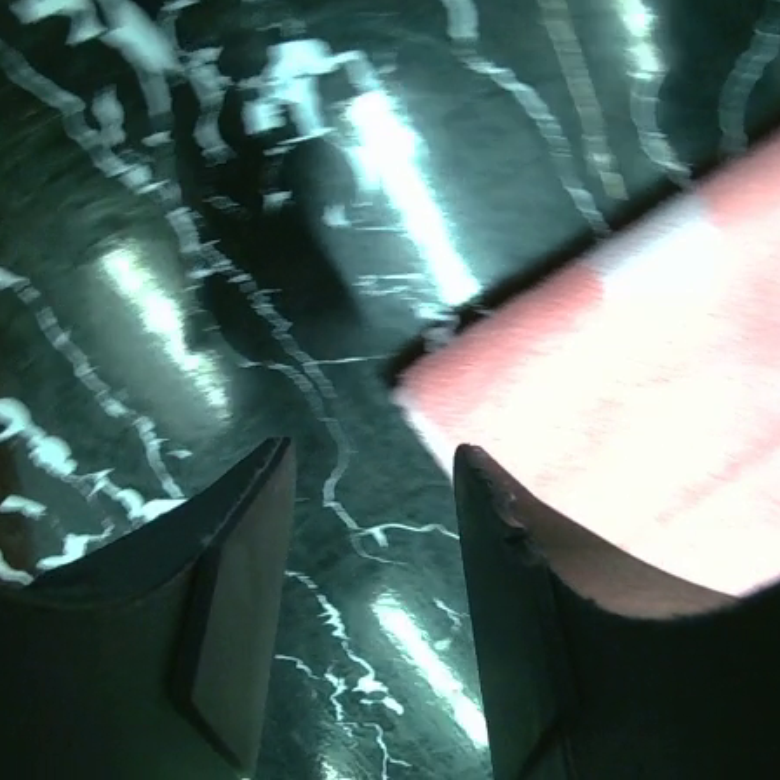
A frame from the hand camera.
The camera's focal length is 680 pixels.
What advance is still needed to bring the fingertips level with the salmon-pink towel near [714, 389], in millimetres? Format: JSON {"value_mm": 49}
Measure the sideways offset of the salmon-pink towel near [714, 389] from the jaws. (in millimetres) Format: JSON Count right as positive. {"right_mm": 105}
